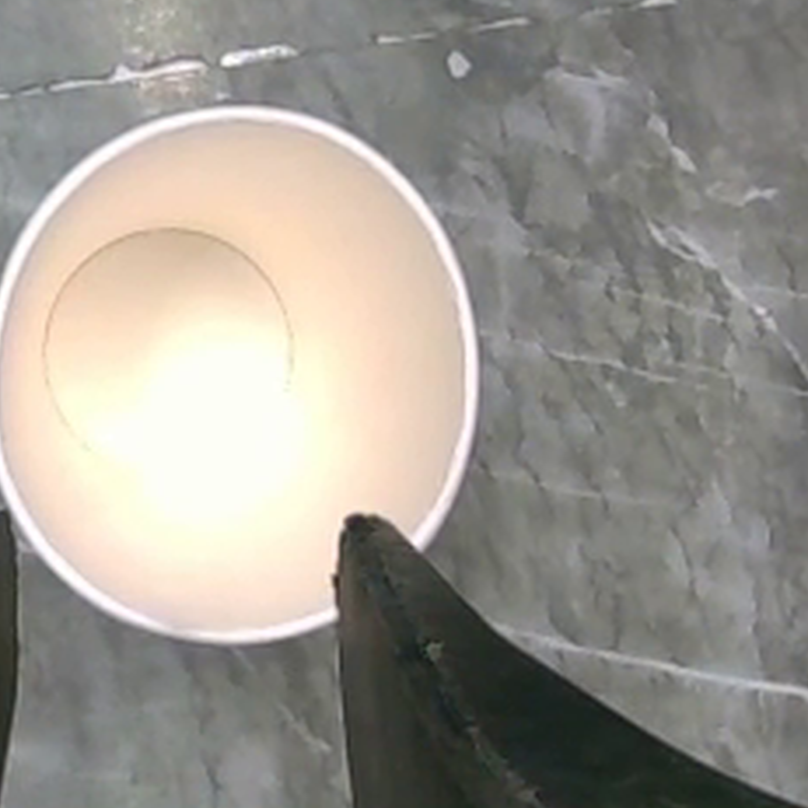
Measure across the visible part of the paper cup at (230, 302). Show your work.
Actual size ~ 9.1 cm
Edges: (230, 110), (230, 641)
Apparent size = 641 - 110 = 531 px
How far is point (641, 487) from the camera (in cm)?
36.4
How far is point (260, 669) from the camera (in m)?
0.35
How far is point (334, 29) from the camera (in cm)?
34.4
